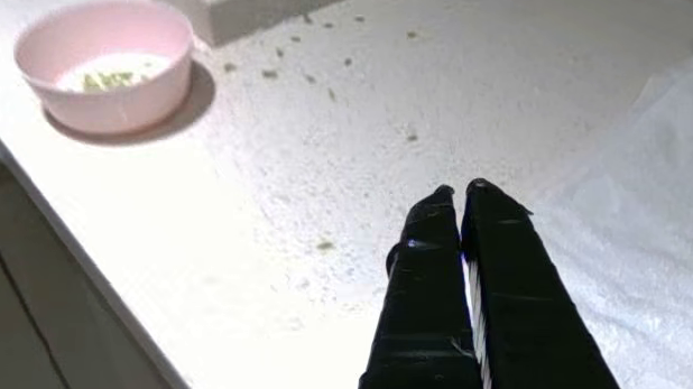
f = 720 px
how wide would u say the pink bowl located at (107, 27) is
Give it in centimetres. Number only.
12.0
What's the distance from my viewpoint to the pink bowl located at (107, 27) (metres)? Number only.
0.554
